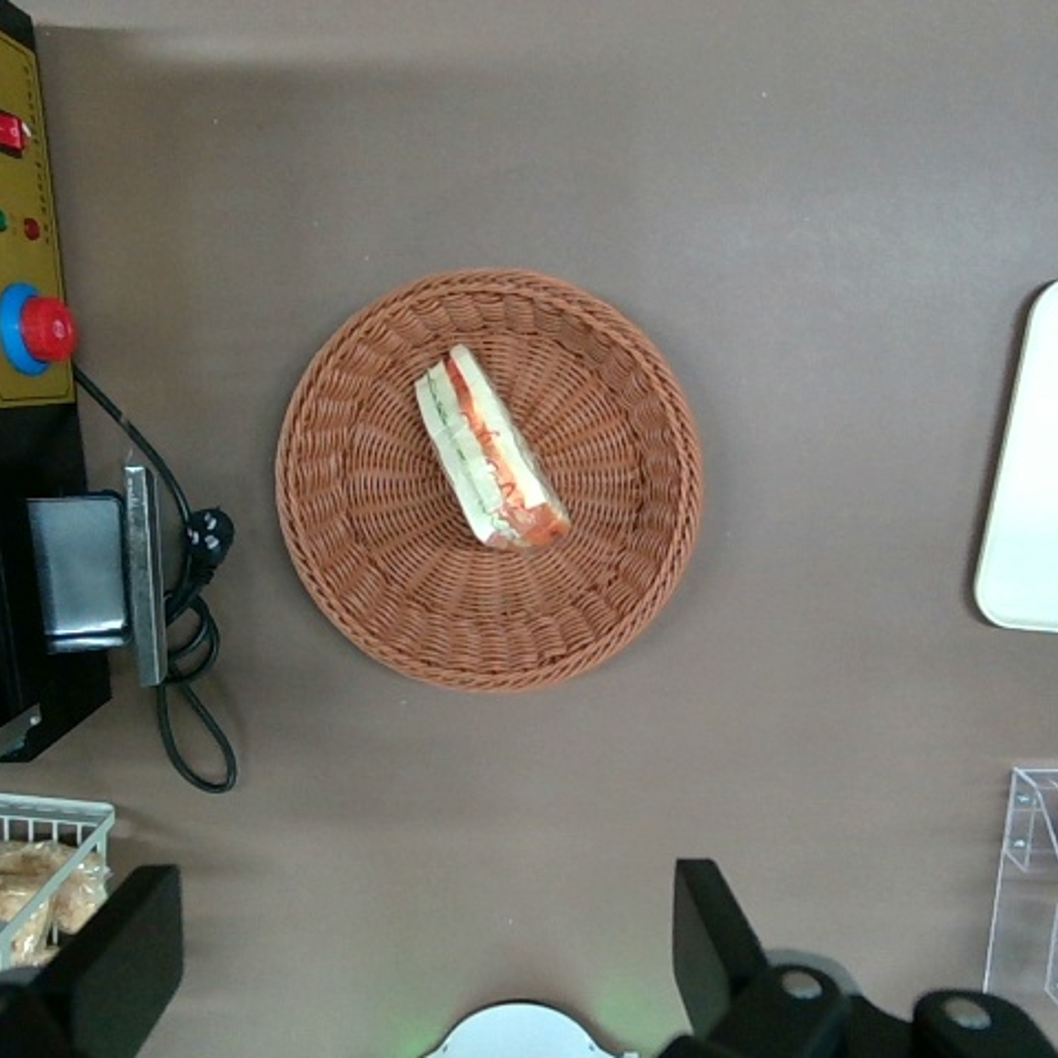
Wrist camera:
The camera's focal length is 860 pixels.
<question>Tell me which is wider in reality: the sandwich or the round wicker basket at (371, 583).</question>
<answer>The round wicker basket.</answer>
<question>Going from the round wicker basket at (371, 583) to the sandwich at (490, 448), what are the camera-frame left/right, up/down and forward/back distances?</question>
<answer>Right 9.3 centimetres, then up 8.8 centimetres, then back 9.4 centimetres.</answer>
